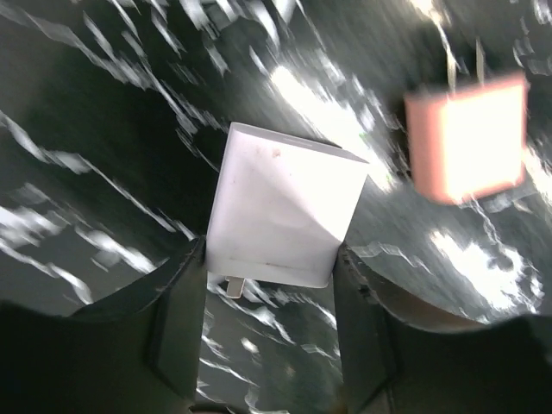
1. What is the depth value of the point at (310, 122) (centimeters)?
14.6cm.
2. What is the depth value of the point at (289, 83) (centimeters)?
13.9cm.
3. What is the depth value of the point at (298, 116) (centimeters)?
14.4cm.
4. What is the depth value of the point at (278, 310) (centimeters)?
18.0cm.
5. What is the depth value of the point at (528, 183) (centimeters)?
17.6cm.
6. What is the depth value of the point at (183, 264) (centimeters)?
11.3cm.
